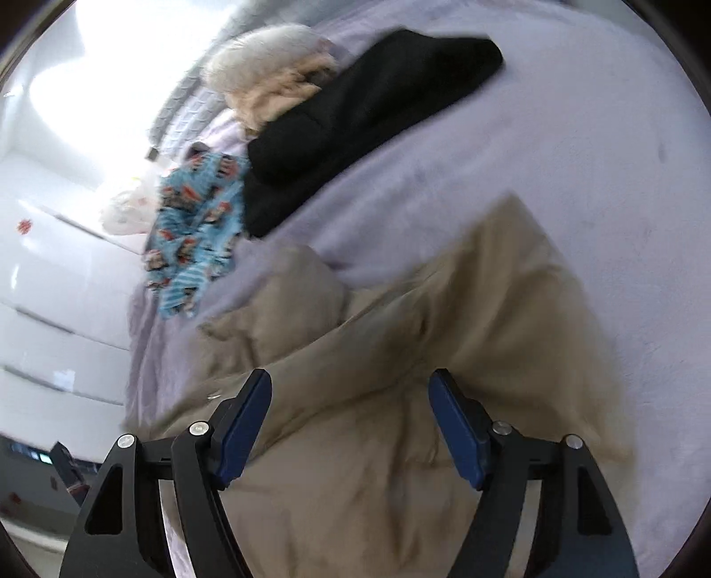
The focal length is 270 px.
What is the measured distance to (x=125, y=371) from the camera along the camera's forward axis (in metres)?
1.249

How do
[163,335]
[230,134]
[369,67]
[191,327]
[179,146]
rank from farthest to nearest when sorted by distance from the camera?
[179,146], [230,134], [163,335], [191,327], [369,67]

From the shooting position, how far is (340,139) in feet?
1.112

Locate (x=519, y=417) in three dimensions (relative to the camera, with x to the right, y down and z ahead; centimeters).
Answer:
(9.4, 6.4, 11.9)

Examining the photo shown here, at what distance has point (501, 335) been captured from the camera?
0.139 m

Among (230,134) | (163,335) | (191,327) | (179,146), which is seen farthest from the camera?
(179,146)

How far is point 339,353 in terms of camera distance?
0.192 meters

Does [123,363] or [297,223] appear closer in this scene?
[297,223]

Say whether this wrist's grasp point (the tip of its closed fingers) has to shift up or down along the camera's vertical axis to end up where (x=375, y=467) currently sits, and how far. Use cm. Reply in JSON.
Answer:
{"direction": "down", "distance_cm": 7.8}

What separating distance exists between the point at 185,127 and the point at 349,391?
60.04 inches

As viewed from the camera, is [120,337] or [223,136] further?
[120,337]

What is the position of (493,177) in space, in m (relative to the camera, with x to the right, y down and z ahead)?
(0.138, -0.117, 0.214)

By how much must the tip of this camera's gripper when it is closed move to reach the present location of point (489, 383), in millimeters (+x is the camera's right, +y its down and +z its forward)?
(80, 11, 8)

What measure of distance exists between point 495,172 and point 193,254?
1.960 feet

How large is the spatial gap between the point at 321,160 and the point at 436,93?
0.192 metres

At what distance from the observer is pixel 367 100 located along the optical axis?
317 millimetres

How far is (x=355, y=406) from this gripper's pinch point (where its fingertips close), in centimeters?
7.2

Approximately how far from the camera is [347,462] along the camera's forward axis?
0.174 m

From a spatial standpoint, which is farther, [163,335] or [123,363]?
[123,363]

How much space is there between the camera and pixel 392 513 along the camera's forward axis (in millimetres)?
142

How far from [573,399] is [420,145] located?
0.992ft

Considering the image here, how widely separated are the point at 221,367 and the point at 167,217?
0.482 meters

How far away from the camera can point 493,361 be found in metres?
0.139

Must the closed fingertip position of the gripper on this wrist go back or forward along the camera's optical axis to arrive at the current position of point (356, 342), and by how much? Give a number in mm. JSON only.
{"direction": "forward", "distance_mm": 64}

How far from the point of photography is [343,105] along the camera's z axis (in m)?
0.338

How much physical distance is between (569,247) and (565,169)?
8.5cm

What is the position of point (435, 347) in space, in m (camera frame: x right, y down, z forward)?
(0.057, 0.030, 0.171)
